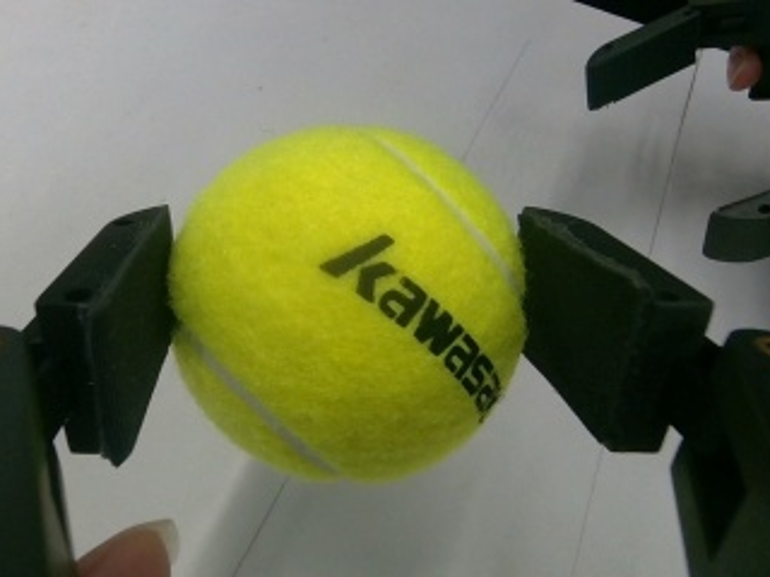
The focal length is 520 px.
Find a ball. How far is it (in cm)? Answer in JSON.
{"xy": [347, 277], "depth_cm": 6.6}
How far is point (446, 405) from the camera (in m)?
0.07
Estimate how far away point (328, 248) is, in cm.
6.7
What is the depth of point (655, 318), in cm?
6.9
